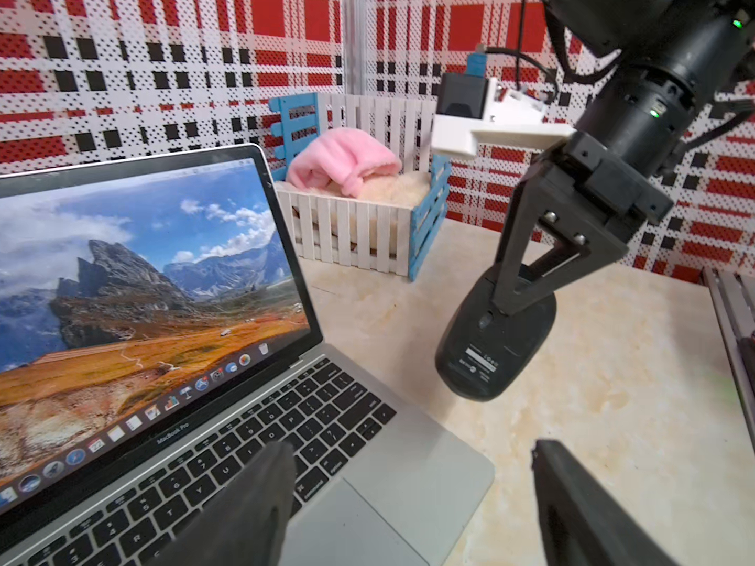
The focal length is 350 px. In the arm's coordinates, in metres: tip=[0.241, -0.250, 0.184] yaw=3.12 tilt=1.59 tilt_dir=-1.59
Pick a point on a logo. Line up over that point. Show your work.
Logo: at (28, 485)
Where the gripper would land: below the image
Error right in the image ≈ -0.238 m
Error up in the image ≈ 0.082 m
Image right, in the arm's axes = (cos(yaw), sin(yaw)) = (cos(3.12), sin(3.12)) = (-1.000, 0.022)
Image up, in the arm's axes = (-sin(yaw), cos(yaw)) = (-0.022, -1.000)
Move = error right · image right + error up · image up = -0.238 · (-1.000, 0.022) + 0.082 · (-0.022, -1.000) = (0.236, -0.087) m
Goal = tip + move = (0.241, -0.250) + (0.236, -0.087) = (0.477, -0.337) m
Distance to move = √(0.236² + (-0.087)²) = 0.252 m
Already lined up (within 0.02 m)? 0.252 ≥ 0.02, so no
